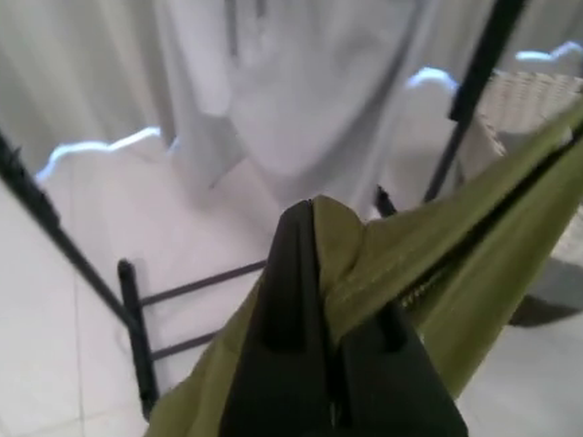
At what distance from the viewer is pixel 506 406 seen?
0.935 m

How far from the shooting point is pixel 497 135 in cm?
98.3

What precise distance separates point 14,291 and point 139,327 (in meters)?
0.371

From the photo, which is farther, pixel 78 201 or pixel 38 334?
pixel 78 201

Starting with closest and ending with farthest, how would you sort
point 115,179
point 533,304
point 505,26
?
point 505,26
point 533,304
point 115,179

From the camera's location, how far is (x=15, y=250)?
114.3 cm

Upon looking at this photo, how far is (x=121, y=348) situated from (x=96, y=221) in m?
0.393

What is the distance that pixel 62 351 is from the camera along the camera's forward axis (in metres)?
0.987

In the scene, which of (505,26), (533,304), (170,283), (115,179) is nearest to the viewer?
(505,26)

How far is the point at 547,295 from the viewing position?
2.901ft

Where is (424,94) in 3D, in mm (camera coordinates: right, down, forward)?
(455, -425, 1531)

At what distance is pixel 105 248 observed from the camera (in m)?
1.153

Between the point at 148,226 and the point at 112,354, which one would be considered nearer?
the point at 112,354

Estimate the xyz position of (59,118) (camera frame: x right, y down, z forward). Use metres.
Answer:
(-0.674, -0.290, 1.252)

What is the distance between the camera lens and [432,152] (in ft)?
4.488

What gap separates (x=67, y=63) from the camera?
1.130 meters

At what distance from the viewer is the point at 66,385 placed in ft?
3.095

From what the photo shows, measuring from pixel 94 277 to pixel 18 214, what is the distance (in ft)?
2.060

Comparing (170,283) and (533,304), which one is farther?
(170,283)

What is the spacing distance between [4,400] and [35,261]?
1.157 feet

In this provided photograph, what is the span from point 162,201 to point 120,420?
0.588 metres

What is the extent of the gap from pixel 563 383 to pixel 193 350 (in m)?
0.821

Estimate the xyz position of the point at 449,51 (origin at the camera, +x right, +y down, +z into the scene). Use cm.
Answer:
(52.4, -55.7, 149.1)
